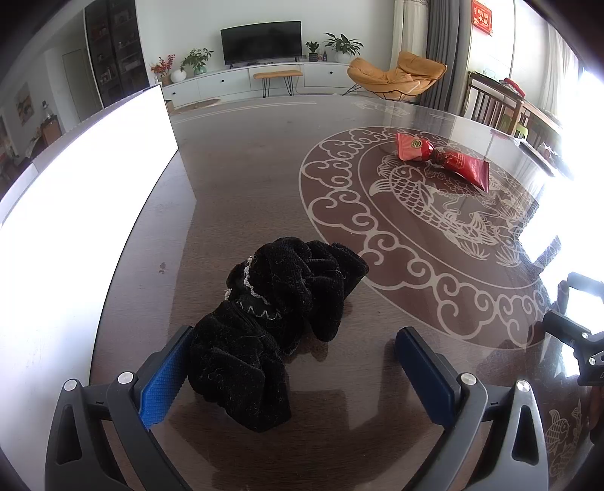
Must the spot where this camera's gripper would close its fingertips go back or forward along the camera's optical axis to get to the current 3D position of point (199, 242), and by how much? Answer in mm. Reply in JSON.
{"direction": "forward", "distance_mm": 37}

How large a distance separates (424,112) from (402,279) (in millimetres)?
485

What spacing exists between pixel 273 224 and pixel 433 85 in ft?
9.054

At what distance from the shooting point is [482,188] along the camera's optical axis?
0.203m

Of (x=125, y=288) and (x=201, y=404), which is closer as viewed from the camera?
(x=201, y=404)

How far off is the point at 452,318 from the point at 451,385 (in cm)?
7.9

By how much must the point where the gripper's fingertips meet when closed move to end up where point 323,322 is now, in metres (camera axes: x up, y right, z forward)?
(0.006, 0.014, -0.022)

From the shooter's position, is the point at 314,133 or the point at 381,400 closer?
the point at 381,400

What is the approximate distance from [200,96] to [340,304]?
2.787 metres

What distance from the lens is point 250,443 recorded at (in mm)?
89

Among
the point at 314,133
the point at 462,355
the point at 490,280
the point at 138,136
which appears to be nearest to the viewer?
the point at 462,355

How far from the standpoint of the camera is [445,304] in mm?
130

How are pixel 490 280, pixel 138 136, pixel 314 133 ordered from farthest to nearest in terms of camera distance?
pixel 314 133, pixel 138 136, pixel 490 280

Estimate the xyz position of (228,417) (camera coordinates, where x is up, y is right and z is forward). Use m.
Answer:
(-0.080, -0.035, 0.097)

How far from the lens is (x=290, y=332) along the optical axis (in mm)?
106

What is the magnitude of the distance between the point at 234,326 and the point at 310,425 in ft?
0.207

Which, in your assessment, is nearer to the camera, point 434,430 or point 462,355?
point 434,430

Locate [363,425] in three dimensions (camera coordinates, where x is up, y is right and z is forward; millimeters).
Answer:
(-83, 34, 93)

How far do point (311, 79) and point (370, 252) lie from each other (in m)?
2.597

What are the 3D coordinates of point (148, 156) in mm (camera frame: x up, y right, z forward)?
(115, -160, 197)

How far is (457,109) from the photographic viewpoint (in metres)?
1.550

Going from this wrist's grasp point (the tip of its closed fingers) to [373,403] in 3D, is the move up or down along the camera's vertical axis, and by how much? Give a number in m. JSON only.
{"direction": "down", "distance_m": 0.039}

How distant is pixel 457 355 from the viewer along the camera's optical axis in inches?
4.27

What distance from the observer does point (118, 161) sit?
145 mm

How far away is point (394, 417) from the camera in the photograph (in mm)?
93

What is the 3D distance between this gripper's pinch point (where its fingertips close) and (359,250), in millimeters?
67

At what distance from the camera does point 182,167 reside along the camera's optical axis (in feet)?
0.792
